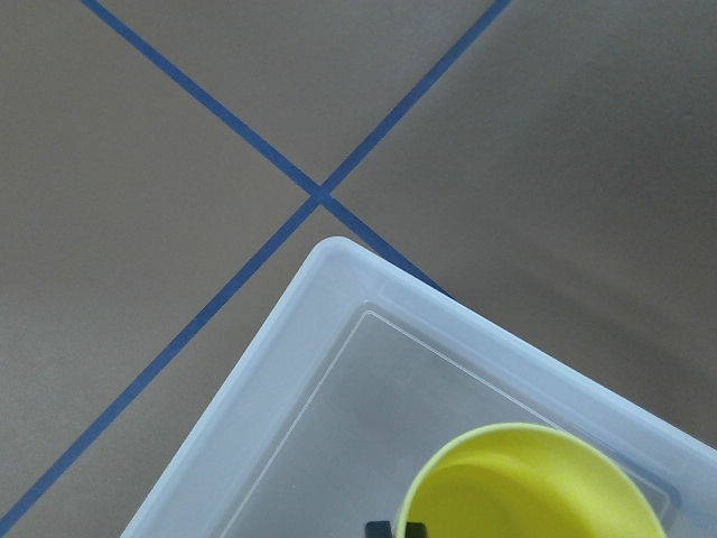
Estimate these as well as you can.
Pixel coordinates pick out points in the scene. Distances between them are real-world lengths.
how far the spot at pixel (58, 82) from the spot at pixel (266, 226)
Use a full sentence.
Measured point to point, the spot at pixel (58, 82) and the spot at pixel (266, 226) are 9.6 in apart.

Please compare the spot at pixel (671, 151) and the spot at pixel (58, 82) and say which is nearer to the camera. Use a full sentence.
Between the spot at pixel (671, 151) and the spot at pixel (58, 82), the one that comes first in depth is the spot at pixel (671, 151).

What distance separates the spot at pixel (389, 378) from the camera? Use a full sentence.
In this image, the depth of the spot at pixel (389, 378) is roughly 13.3 in.

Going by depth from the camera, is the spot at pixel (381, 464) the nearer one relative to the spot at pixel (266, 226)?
yes

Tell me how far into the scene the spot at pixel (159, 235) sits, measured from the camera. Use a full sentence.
The camera sees the spot at pixel (159, 235) at a depth of 15.6 in.

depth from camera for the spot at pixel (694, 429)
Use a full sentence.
The distance between the lens and the spot at pixel (694, 429) is 11.8 in.

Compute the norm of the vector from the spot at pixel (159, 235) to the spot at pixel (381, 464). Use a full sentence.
The vector from the spot at pixel (159, 235) to the spot at pixel (381, 464) has a length of 9.2 in.

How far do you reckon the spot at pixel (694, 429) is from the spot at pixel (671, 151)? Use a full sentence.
The 3D distance between the spot at pixel (694, 429) and the spot at pixel (671, 151) comes to 7.1 in.

